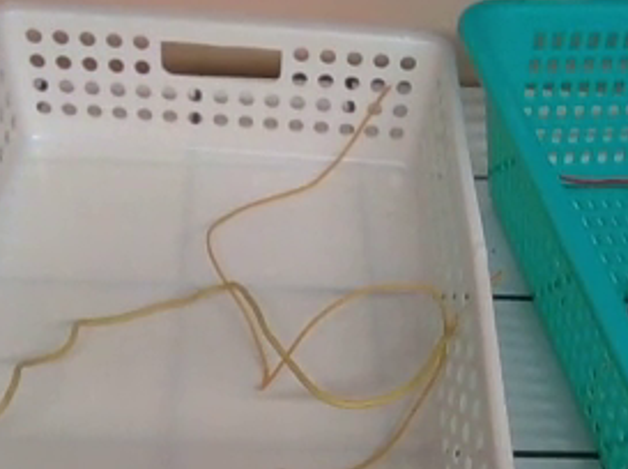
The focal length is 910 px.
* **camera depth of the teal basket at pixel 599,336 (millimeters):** 333
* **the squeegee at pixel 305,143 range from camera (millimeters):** no squeegee visible
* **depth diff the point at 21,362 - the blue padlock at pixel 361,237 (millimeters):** not in view
